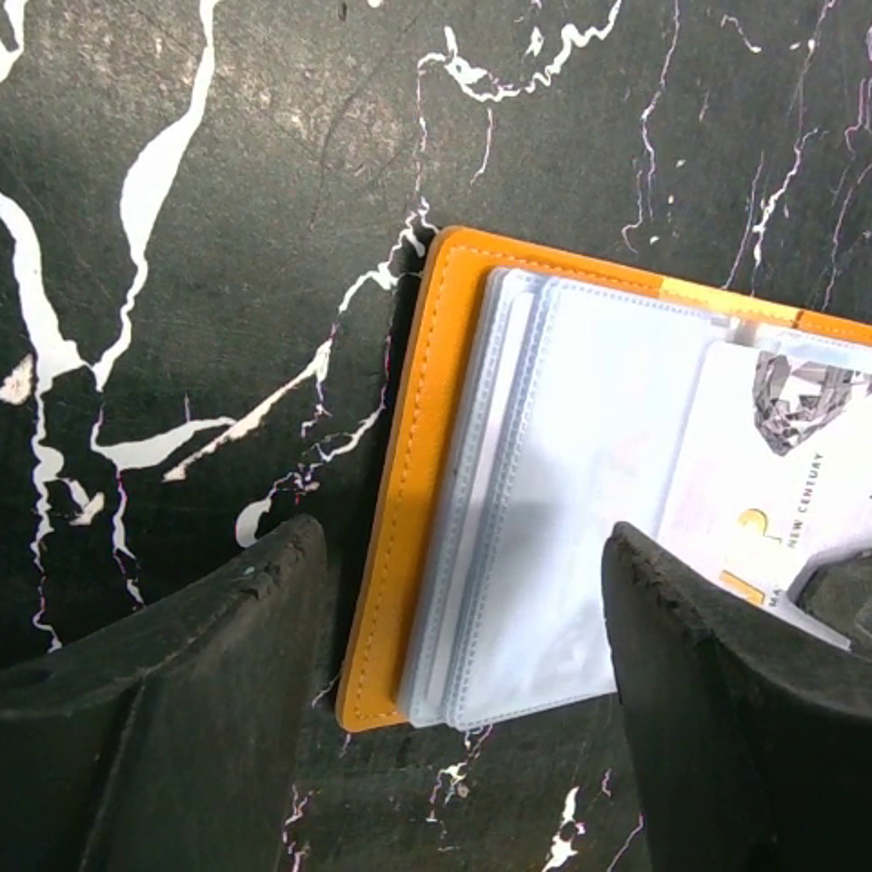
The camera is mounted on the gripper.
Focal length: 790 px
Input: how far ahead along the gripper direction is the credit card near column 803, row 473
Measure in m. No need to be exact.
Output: 0.03 meters
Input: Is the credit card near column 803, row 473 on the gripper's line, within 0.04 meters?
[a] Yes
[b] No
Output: b
